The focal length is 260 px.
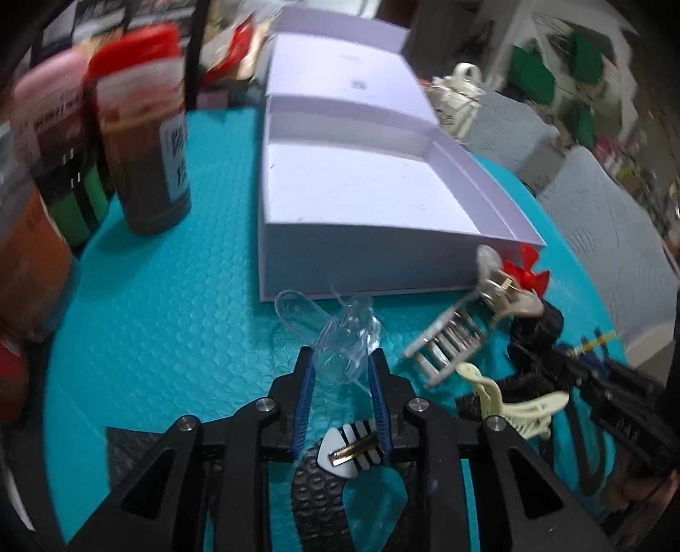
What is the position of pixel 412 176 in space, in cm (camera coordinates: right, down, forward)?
(8.6, -13.0, 27.8)

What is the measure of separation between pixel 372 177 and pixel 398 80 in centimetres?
20.1

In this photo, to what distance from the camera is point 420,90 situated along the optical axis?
295 millimetres

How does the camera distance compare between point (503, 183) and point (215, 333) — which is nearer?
point (215, 333)

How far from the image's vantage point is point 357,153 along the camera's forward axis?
279 millimetres

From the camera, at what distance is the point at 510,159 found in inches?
22.24

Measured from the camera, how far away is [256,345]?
0.425 ft

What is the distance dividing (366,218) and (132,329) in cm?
18.9

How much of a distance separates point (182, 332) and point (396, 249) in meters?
0.124

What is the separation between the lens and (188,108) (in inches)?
10.25

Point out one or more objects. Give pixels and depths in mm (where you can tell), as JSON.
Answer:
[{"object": "open white box", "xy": [361, 187], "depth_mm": 236}, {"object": "clear plastic hair clip", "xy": [340, 340]}]

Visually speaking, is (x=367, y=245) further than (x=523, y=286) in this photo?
No

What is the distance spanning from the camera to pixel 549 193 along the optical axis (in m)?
0.419

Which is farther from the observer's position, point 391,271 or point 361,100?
point 361,100

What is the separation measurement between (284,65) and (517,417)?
0.413 m

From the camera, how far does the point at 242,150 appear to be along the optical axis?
23.7 cm

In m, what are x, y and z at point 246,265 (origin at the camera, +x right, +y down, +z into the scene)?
(-0.058, -0.014, 0.157)

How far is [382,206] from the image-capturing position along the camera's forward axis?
22.6 cm
